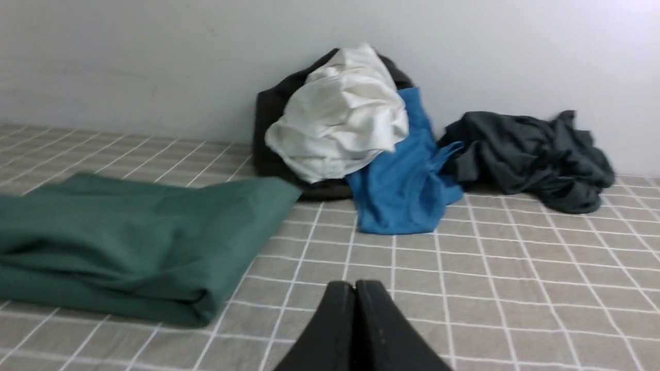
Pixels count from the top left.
Relative to the camera, the pale grey wall near (155, 62) sits at a depth of 30.7 inches.
From the viewpoint of this photo, the bright blue T-shirt near (402, 191) is 24.5 inches away.
Relative to the camera, the point at (203, 39) sits at a depth of 29.4 inches.
The distance from the camera to the point at (451, 144) is 26.8 inches.
The z-distance from the camera to the black garment near (268, 154) is 26.6 inches.
Of the point at (406, 252) and the rumpled dark charcoal-grey garment near (531, 155), the one nearer the lens is the point at (406, 252).
Looking through the camera, the crumpled white cotton garment near (340, 123) is about 25.1 inches away.
The pale grey wall near (155, 62) lies at a distance from the bright blue T-shirt near (402, 191) of about 18.6 inches.
